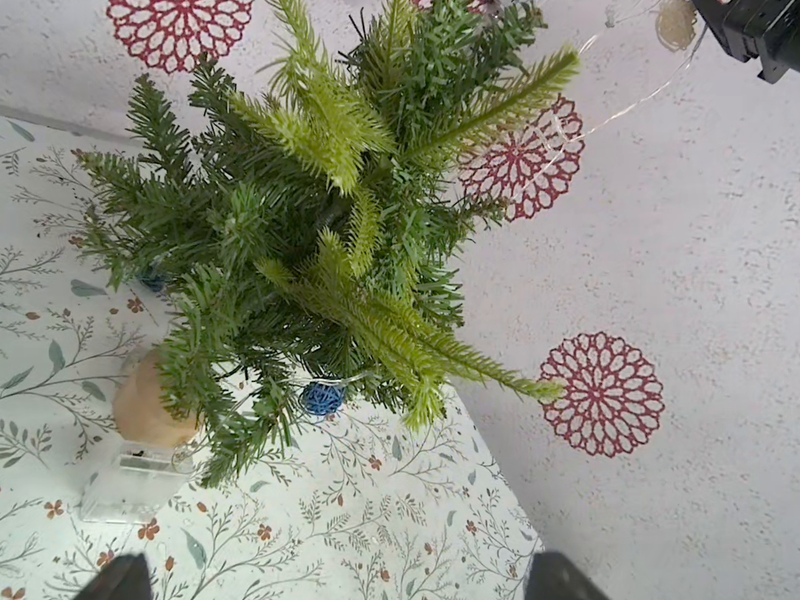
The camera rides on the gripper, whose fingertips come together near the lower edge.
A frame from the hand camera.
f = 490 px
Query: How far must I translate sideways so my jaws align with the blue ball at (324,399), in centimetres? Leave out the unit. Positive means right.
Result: -1.9
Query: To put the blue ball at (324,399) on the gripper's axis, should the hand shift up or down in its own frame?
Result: down
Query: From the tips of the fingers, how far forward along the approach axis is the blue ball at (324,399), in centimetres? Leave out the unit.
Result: 21.9
